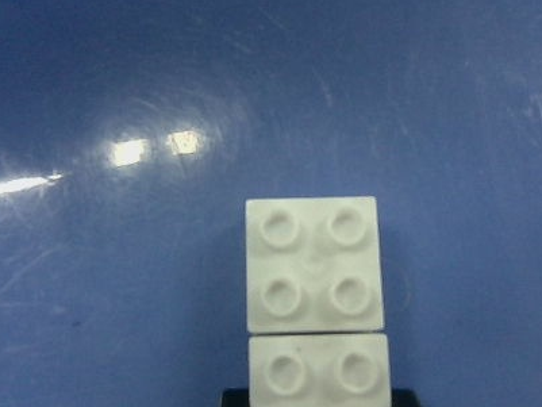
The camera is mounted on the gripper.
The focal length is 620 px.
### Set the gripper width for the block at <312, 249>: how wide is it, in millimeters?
The block at <312, 249>: about 31 millimeters.

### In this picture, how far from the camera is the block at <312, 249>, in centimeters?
14.7 centimeters, roughly.

